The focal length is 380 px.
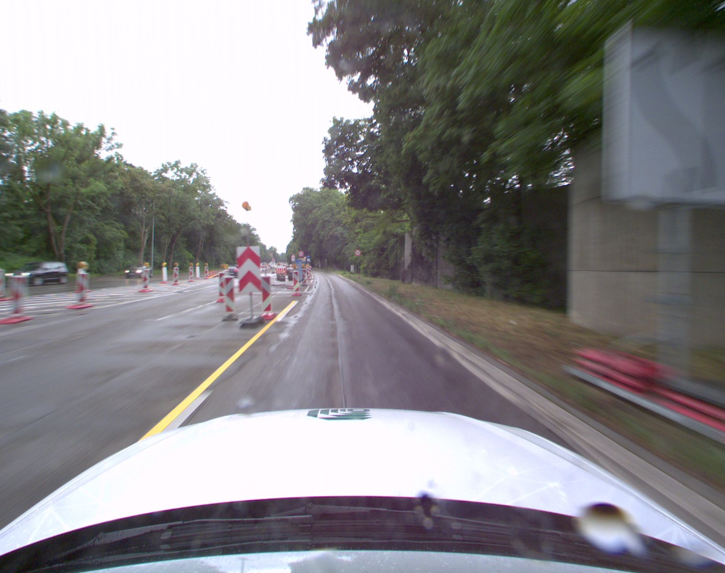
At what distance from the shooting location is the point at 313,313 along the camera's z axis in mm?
12168

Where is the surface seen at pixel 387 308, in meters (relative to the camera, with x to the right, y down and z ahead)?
(0.81, 0.75, 13.62)

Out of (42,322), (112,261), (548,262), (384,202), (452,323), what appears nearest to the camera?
(452,323)

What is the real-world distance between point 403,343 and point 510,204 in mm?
7840

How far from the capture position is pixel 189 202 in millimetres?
52007

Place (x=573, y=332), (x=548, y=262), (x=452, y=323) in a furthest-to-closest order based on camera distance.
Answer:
(x=548, y=262)
(x=452, y=323)
(x=573, y=332)

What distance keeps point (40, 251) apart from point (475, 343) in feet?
132

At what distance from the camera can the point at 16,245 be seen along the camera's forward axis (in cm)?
3035

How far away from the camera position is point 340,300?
1646 cm

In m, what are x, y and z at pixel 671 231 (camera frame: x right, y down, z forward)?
(5.24, -0.95, 6.93)

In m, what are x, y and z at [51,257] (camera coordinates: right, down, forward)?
(-28.93, -2.64, 33.30)

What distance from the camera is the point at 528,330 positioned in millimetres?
8085

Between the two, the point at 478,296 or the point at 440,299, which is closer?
the point at 440,299

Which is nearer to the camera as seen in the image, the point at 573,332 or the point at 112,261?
the point at 573,332

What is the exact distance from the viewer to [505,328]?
8.22m

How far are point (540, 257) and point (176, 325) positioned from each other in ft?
36.5

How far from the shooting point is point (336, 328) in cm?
921

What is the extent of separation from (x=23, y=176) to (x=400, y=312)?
3485 cm

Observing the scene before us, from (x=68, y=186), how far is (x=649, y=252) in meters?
39.2

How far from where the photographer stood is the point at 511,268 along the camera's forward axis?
13.3m

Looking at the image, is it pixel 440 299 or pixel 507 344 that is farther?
pixel 440 299

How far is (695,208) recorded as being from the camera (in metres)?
6.69

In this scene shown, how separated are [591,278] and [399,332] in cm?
416
